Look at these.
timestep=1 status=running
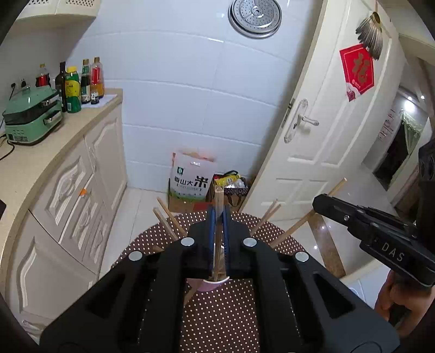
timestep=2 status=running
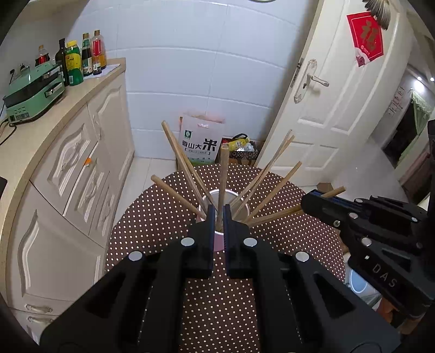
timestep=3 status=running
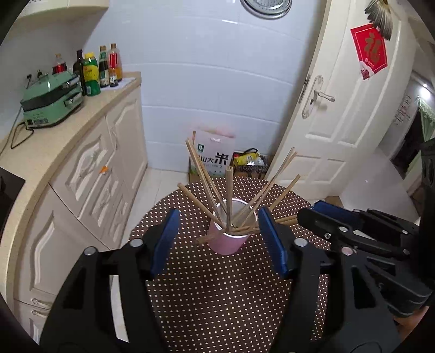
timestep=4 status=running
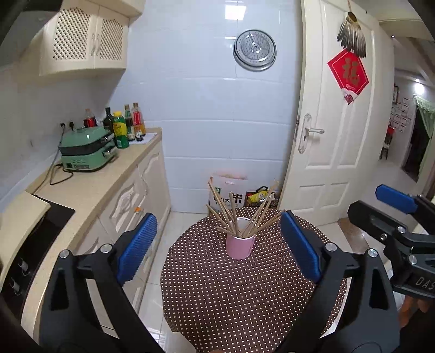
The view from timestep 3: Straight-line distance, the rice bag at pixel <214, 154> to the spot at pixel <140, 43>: 0.840 m.
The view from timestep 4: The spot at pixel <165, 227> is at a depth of 1.367 m.
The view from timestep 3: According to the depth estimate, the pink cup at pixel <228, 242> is 0.275 m from the camera.
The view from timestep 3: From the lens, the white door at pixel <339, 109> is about 0.741 m away.
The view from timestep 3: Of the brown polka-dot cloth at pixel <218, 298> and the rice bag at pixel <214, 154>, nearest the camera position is the brown polka-dot cloth.
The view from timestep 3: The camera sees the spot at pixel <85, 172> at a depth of 0.497 m.
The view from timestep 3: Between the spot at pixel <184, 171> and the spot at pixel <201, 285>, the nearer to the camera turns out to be the spot at pixel <201, 285>.
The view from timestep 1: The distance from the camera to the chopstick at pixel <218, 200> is 0.121 m.
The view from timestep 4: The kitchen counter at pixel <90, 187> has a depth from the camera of 0.564 m.
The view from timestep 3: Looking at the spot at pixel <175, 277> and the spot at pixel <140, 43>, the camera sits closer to the spot at pixel <175, 277>.
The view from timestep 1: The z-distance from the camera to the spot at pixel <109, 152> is 0.810 m.
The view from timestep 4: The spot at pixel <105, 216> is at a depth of 0.543 m.
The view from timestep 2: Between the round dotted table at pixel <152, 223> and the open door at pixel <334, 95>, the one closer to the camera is the round dotted table.
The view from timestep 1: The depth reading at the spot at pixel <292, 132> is 0.784 m.
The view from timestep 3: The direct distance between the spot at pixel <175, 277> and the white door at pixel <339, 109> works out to 1.071 m.
